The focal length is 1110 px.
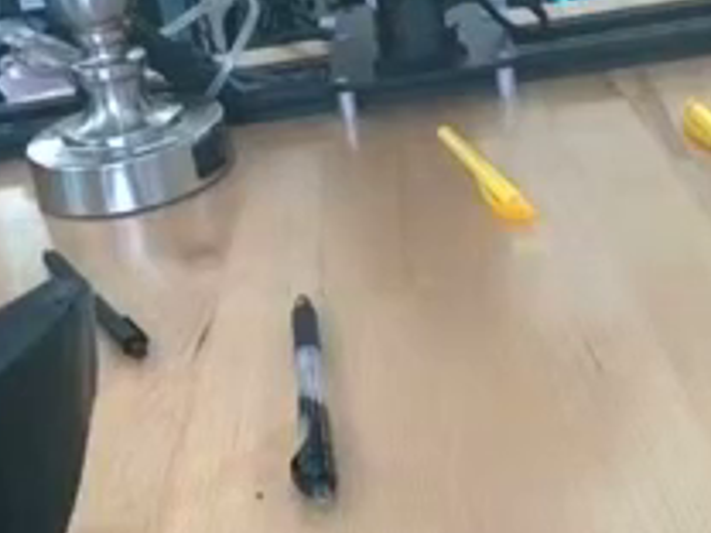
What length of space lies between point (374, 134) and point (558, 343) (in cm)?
27.5

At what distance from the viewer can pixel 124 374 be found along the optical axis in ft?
1.59

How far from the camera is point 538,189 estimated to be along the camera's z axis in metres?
0.58

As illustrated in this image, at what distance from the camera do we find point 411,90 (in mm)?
742

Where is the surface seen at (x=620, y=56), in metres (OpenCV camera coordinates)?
(0.176, -0.141, 0.739)

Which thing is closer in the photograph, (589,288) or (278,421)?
(278,421)

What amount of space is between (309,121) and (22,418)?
66.0 centimetres

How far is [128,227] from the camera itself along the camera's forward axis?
2.063 feet

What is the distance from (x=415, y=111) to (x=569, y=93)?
0.10 metres

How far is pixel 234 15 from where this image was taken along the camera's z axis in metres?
0.79

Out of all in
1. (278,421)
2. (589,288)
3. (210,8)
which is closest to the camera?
(278,421)

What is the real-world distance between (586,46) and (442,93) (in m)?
0.10

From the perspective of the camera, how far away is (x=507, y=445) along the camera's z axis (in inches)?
15.77

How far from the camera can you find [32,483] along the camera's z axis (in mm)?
94

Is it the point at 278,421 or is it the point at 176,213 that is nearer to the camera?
the point at 278,421

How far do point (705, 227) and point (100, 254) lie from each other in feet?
1.02

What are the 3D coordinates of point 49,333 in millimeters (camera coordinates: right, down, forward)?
(-26, 6, 95)

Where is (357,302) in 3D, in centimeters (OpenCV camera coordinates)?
(0.1, 1.5, 50.9)

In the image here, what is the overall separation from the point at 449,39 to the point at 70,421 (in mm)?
670

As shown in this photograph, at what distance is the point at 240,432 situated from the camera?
1.419ft

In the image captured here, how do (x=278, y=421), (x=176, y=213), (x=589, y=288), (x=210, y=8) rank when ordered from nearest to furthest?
(x=278, y=421) < (x=589, y=288) < (x=176, y=213) < (x=210, y=8)

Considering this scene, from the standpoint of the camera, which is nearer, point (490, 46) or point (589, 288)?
point (589, 288)

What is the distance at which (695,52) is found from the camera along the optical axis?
733 millimetres
